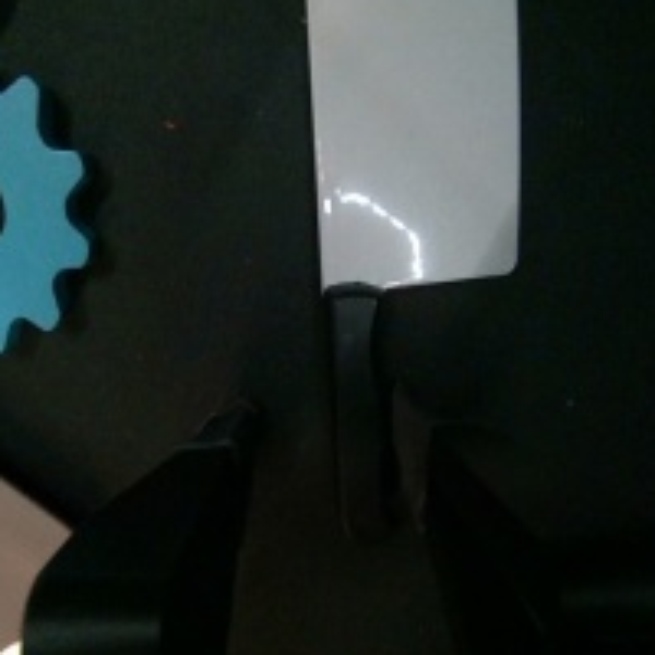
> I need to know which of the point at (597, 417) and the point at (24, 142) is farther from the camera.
point at (597, 417)
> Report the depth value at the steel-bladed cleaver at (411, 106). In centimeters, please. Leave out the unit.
13.6
